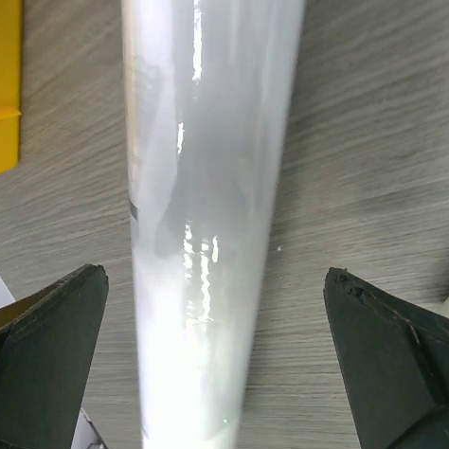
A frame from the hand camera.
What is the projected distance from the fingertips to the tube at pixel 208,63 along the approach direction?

2.9 cm

